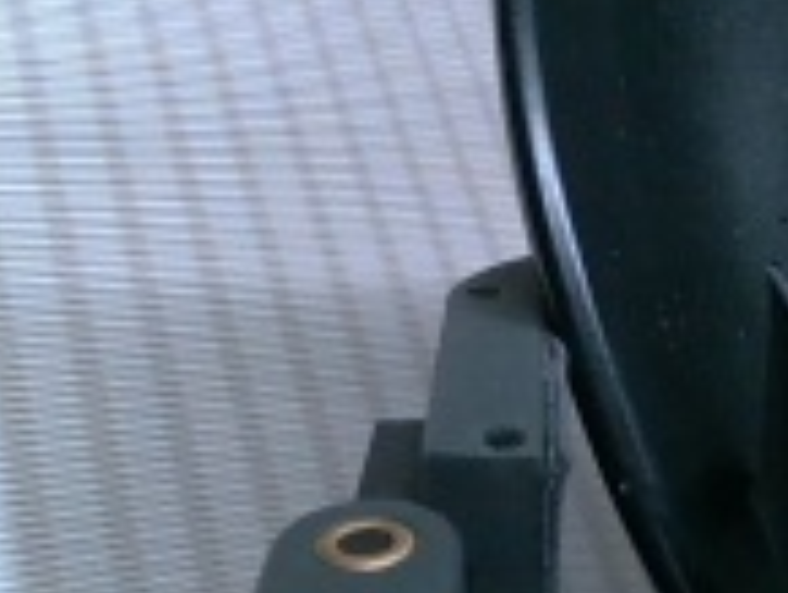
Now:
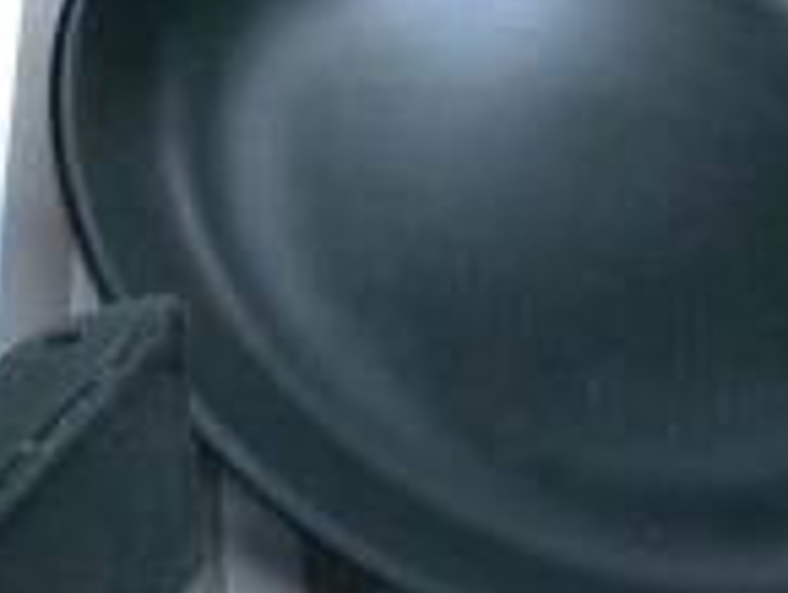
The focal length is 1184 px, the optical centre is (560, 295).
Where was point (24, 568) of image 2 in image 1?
on the gripper
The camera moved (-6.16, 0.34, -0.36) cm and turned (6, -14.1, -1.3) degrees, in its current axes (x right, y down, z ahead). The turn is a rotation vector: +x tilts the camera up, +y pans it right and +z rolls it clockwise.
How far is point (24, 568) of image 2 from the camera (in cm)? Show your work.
Same point in image 1: it moves with the camera, so can't triangulate
Depth by eye ≈ 6.6 cm
